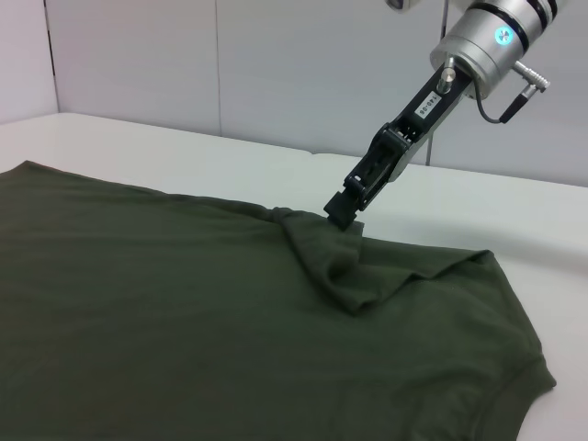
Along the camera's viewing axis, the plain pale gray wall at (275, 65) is 36.7 inches out.
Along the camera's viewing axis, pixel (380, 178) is 19.5 inches out.
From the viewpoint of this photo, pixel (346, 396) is 14.2 inches away.
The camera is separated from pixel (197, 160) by 34.6 inches.
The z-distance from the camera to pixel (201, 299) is 18.6 inches.
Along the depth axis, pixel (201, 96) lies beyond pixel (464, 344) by 23.6 inches.
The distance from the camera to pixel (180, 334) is 16.6 inches.
